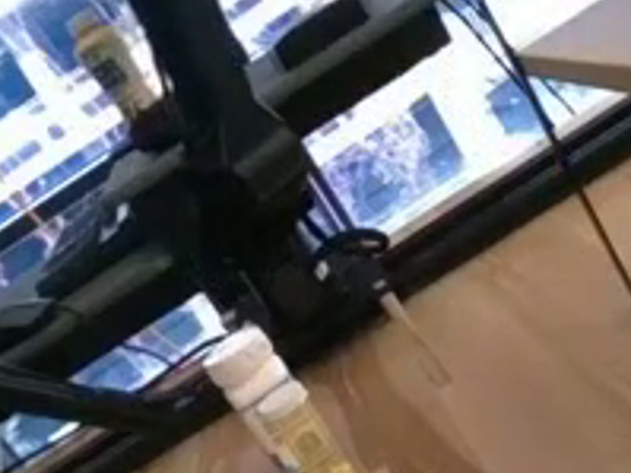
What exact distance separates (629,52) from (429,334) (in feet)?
1.03

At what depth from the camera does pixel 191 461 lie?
27.49 inches

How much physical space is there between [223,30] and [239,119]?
5.7cm

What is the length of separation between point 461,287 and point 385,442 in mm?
177

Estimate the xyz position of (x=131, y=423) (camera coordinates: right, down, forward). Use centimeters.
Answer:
(-13.6, 13.9, 75.0)

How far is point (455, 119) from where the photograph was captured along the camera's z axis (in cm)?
294.1

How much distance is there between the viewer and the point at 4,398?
73.8 cm

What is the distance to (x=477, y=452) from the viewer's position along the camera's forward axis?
495mm

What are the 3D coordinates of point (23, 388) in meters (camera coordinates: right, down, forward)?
(-0.212, 0.111, 0.739)

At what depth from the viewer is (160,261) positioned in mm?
1068

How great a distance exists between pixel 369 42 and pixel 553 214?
0.39 metres

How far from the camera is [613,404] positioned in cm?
46.7

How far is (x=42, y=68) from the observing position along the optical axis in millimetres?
3111

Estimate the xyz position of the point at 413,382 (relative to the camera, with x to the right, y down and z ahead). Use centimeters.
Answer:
(5.9, 8.8, 60.8)

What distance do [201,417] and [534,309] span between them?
28.2 centimetres

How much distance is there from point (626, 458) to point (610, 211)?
11.25 inches

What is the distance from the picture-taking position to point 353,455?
1.846 feet

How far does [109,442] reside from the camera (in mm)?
780
